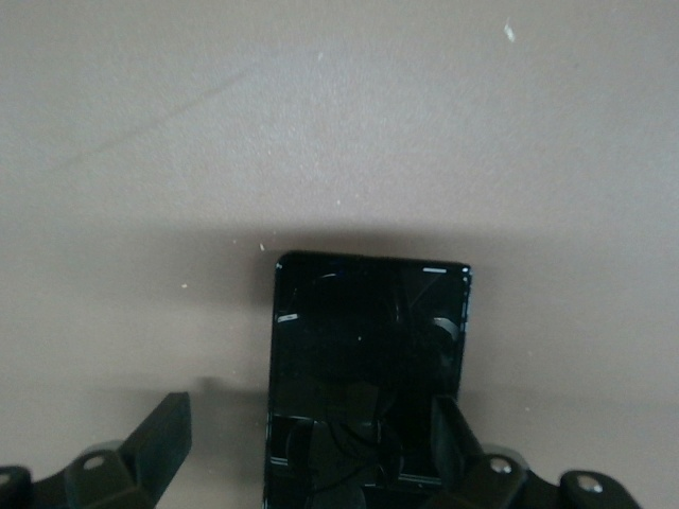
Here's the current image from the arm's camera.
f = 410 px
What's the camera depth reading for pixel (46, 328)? Approx. 16.2 centimeters.
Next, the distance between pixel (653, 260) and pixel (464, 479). Approx. 11.7 centimeters.
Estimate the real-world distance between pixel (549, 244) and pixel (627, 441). Approx. 8.8 centimeters.
